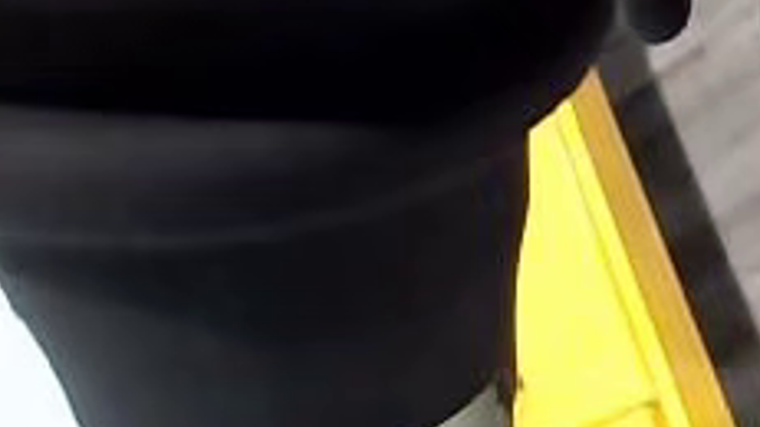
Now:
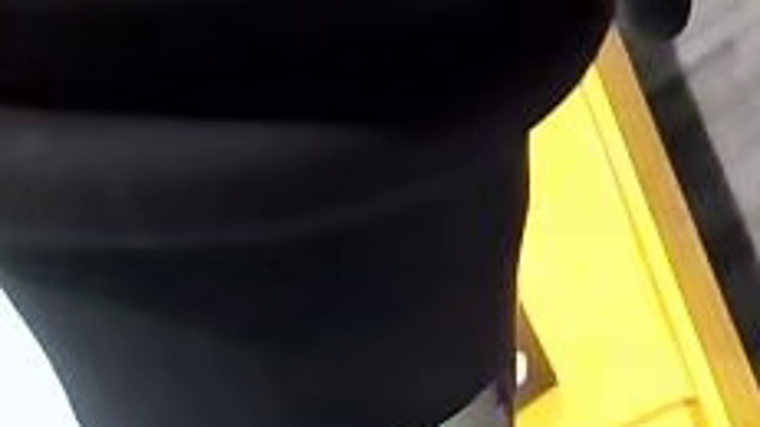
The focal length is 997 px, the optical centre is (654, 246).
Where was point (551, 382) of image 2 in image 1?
[516, 385]
